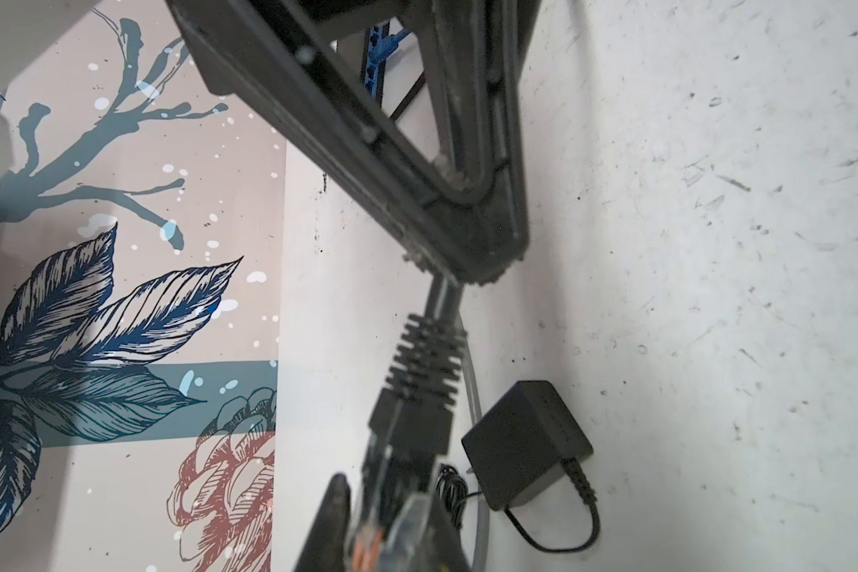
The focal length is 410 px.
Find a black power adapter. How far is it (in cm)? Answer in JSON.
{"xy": [527, 445], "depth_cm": 18.0}
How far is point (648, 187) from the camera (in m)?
0.174
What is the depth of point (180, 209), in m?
0.582
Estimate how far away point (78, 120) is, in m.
0.543
